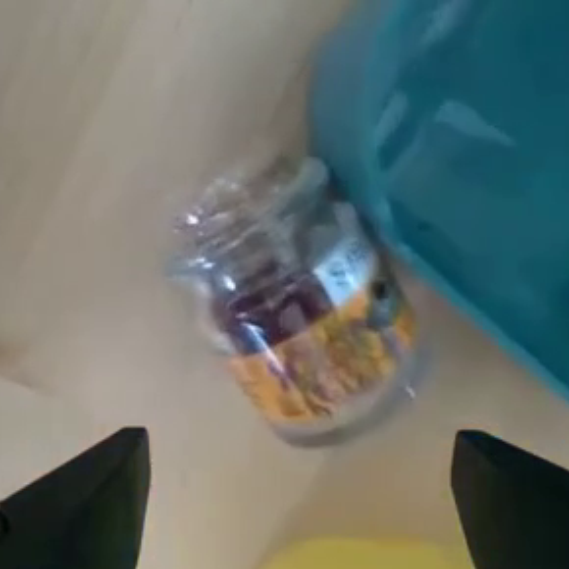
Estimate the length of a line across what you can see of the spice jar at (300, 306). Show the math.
Physical size ≈ 6.5 cm
Edges: (224, 177), (368, 422)
Size in pixels = √((368 − 224)² + (422 − 177)²) = 284 px
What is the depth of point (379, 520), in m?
0.190
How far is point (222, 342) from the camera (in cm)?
12.9
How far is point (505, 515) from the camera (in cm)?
8.8
